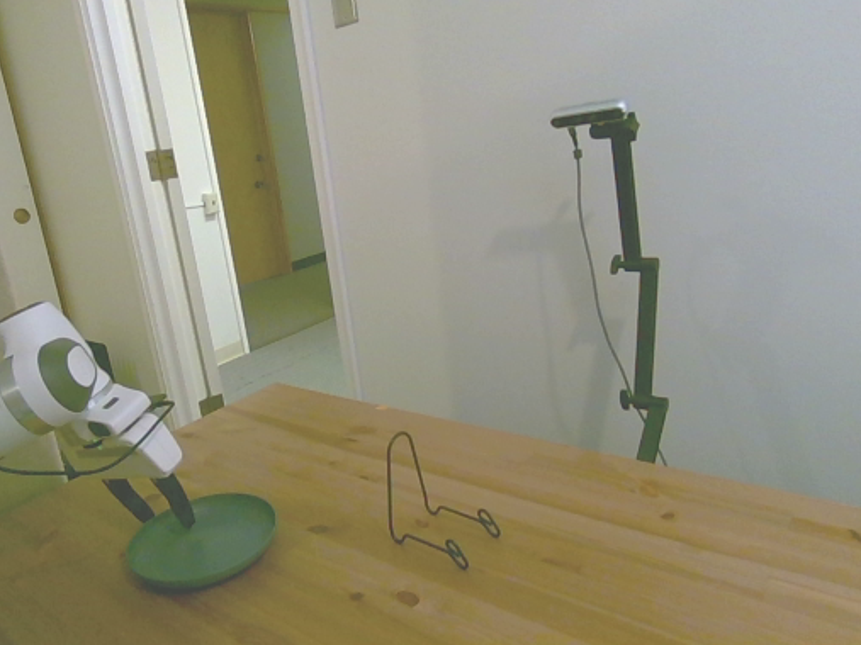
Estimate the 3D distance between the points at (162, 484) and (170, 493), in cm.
2.0
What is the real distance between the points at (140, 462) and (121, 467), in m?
0.048
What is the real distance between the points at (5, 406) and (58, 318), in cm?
13.8
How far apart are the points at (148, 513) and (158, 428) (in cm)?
19.3
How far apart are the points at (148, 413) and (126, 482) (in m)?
0.159
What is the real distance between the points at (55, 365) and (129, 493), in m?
0.286
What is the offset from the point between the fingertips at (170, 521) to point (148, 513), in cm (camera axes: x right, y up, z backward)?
-3.7, 0.6, -2.0
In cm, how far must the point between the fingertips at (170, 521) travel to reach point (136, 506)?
5.4
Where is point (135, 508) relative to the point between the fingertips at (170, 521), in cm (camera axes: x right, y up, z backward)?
-5.1, 1.8, -0.5
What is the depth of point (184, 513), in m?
0.889
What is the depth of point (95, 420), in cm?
80.4
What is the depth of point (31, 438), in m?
0.737
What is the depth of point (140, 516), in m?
0.937
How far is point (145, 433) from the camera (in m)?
0.813
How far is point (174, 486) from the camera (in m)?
0.875
